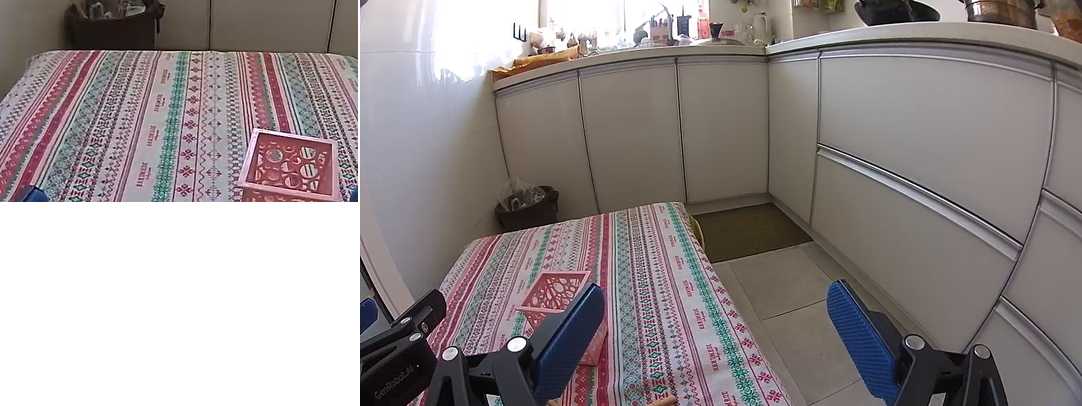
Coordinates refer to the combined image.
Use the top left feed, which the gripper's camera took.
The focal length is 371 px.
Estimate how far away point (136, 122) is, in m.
0.493
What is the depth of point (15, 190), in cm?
37.4
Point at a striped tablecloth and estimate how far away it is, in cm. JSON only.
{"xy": [141, 127], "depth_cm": 48.7}
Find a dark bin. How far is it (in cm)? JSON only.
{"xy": [114, 22], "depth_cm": 91.4}
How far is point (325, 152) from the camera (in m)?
0.309
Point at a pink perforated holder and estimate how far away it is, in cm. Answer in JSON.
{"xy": [285, 201], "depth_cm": 26.5}
